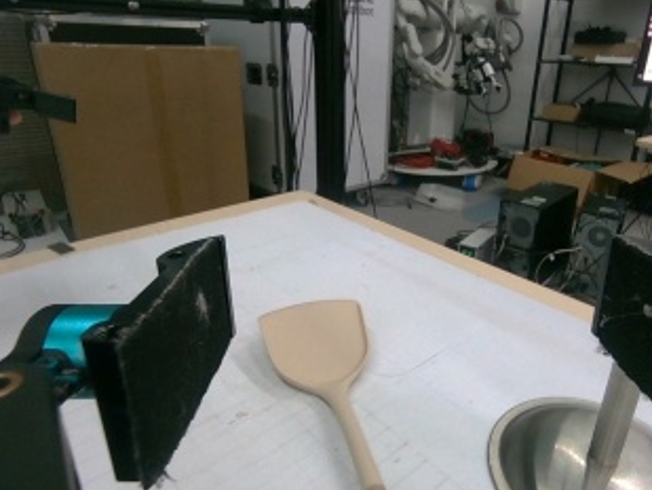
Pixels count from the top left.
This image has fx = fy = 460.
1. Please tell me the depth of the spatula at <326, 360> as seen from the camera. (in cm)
40.8 cm.
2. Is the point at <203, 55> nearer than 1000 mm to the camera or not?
No.
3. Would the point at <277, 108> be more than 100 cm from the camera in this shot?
Yes.
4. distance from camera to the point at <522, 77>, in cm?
324.0 cm.
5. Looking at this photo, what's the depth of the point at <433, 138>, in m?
3.169 m.
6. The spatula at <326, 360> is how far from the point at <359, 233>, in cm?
32.7 cm.
